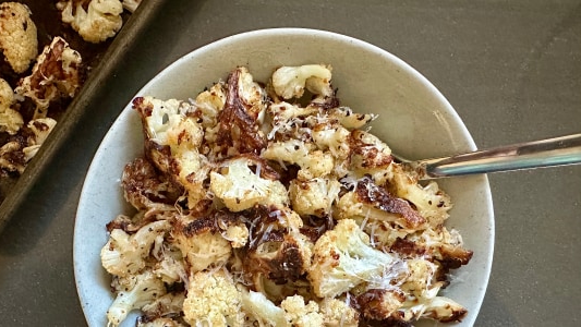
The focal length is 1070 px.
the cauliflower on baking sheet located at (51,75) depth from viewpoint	0.54 m
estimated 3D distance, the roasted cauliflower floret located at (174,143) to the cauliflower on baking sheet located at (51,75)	0.09 m
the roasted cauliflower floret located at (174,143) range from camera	0.48 m
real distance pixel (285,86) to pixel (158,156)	0.07 m
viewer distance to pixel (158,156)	0.49 m
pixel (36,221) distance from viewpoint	0.56 m
